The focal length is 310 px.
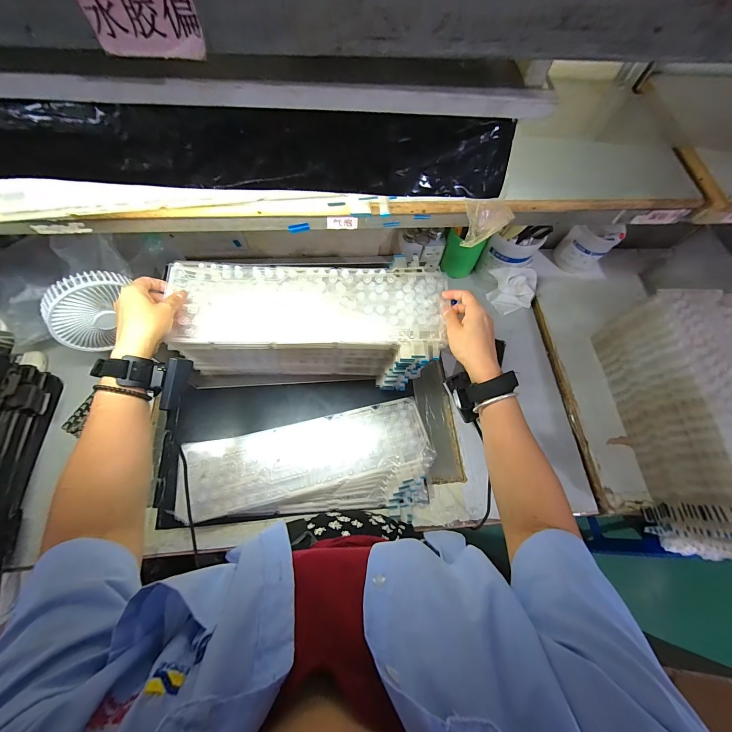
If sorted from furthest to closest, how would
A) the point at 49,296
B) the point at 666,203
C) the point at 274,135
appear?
the point at 49,296 → the point at 666,203 → the point at 274,135

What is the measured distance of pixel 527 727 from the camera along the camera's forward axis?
0.545 feet

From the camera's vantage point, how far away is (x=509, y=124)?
174 millimetres

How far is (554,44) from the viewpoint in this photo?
0.125 meters

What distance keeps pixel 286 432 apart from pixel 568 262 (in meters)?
0.782

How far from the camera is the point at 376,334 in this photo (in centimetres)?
47.0

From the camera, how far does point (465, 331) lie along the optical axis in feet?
1.367

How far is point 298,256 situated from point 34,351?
0.570m

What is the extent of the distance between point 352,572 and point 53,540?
28.6cm

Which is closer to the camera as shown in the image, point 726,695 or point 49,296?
point 49,296

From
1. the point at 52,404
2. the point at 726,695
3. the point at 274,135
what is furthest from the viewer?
the point at 726,695

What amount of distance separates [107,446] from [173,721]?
268 mm

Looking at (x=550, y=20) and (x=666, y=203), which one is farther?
(x=666, y=203)

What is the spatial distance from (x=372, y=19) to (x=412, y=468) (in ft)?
1.790

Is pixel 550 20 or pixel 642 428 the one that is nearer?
pixel 550 20

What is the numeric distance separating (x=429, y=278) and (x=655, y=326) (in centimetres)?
45.3

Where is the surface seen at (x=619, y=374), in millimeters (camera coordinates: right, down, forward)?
(535, 18, 653)

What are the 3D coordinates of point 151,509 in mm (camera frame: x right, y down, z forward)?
(-378, 252, 547)

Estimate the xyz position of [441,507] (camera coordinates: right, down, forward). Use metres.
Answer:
(0.138, 0.262, 0.572)

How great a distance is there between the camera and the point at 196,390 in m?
0.635

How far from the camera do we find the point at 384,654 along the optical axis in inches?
8.31

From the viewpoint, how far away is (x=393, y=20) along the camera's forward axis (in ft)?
0.374

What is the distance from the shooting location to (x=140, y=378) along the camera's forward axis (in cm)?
37.4
